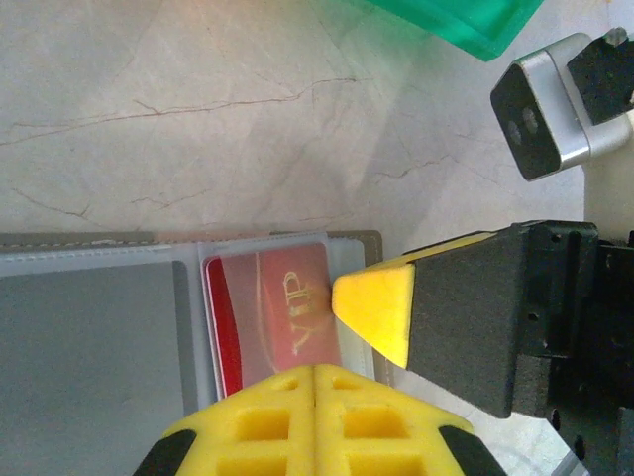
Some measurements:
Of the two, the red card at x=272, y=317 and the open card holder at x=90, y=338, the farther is the red card.
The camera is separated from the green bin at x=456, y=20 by 18cm.
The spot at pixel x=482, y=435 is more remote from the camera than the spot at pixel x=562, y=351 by 12cm.
